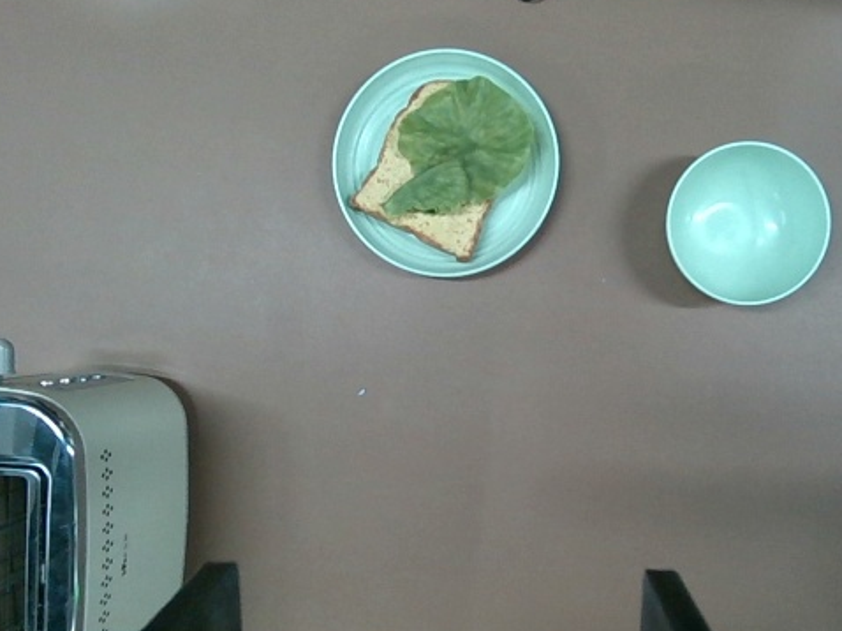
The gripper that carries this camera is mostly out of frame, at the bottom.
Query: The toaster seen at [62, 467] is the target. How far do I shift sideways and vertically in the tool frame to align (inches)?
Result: left by 10.9; down by 1.8
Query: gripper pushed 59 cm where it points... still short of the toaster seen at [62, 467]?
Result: Nope.
